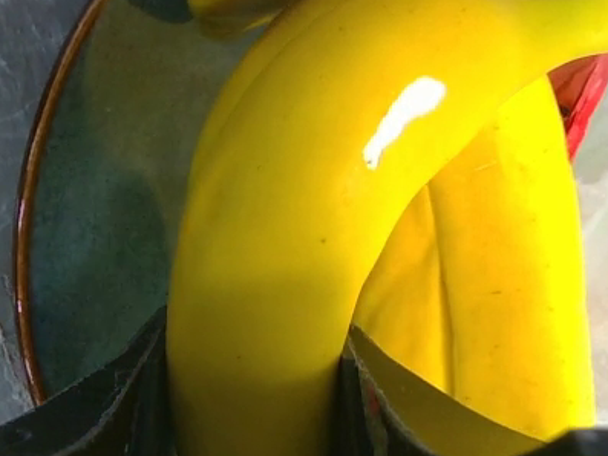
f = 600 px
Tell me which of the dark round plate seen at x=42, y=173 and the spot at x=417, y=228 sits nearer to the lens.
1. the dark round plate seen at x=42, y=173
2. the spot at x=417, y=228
1.
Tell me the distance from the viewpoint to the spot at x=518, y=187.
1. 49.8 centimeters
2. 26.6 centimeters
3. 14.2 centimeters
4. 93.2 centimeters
3.
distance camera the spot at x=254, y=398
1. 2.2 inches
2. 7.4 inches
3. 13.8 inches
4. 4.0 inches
4.
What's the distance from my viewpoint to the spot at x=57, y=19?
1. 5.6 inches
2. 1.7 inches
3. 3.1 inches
1.
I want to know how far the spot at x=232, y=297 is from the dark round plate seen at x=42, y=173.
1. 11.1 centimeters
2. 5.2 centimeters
2.
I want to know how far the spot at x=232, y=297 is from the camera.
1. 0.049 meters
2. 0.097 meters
2.
